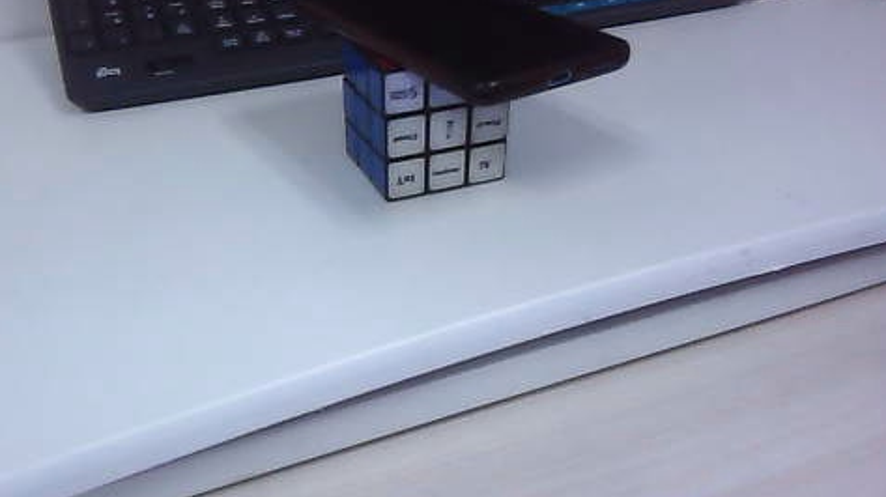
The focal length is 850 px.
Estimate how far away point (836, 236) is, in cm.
33.9
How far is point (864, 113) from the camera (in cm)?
41.4
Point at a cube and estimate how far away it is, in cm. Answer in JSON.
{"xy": [417, 141], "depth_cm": 36.0}
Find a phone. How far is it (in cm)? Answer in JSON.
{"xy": [485, 47], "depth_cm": 33.0}
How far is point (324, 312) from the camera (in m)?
0.308
